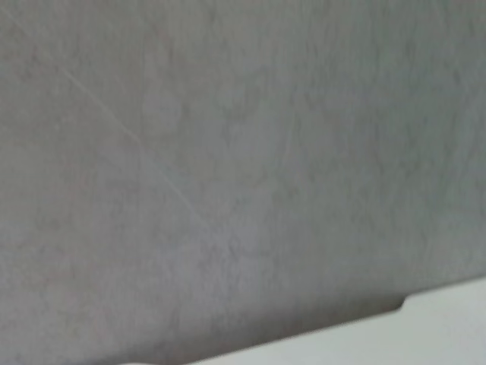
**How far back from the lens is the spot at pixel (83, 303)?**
16.3 in

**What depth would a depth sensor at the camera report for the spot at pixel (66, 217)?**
15.6 in

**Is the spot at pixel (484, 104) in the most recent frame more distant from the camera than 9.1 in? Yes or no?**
yes

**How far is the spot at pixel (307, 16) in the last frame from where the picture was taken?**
16.7 in

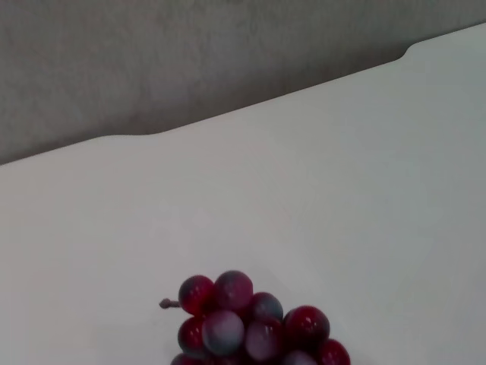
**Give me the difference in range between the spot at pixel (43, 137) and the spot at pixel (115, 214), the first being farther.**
2.2 in

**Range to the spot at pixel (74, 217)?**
13.8 in

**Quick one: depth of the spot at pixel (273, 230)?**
13.6 in

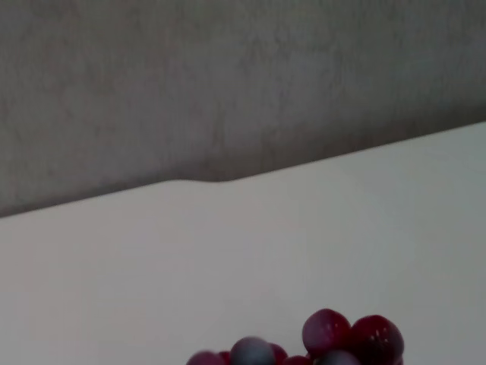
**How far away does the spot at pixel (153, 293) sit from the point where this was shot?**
12.2 in

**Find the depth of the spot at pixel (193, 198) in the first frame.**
17.1 in

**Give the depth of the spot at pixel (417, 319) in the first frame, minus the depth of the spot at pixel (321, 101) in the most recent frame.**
5.2 in

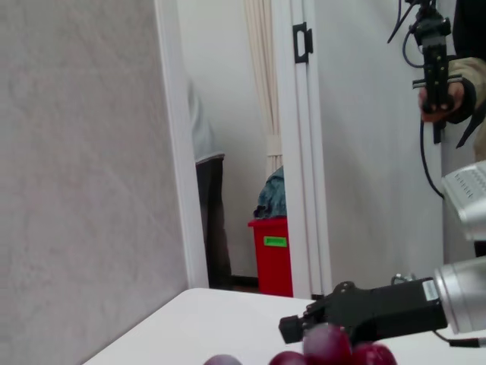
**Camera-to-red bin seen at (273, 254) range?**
76.7 in

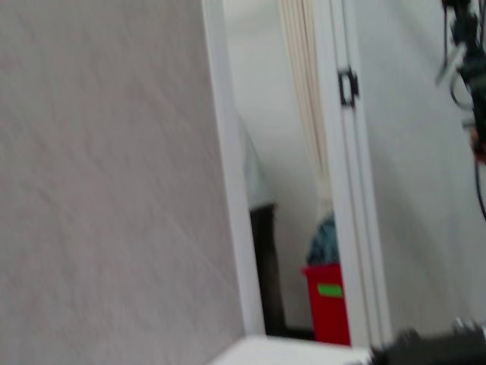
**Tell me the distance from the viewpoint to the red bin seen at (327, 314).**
75.6 in

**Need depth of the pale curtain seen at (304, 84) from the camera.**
95.6 in

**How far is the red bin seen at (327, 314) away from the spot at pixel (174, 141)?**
54.0 in

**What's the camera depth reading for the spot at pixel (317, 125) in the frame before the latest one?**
64.7 in

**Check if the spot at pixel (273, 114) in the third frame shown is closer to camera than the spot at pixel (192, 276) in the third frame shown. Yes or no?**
no

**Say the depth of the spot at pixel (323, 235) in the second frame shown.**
13.5 in

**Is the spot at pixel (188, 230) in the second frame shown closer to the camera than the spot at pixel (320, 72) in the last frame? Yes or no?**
yes

